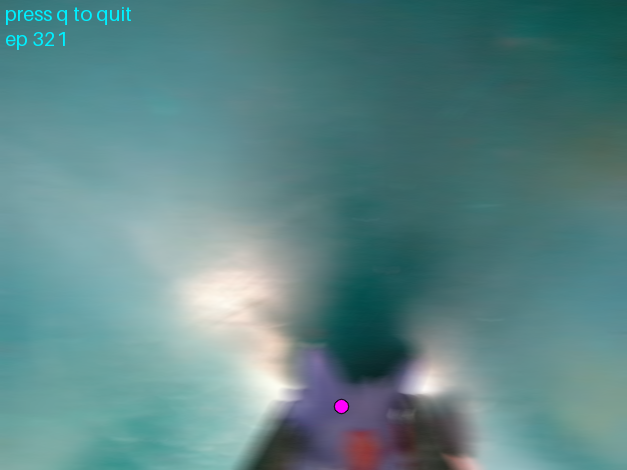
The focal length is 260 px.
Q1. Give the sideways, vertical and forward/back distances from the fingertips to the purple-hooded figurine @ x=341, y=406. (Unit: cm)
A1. I'd say 0.0 centimetres to the left, 0.9 centimetres up and 0.4 centimetres back.

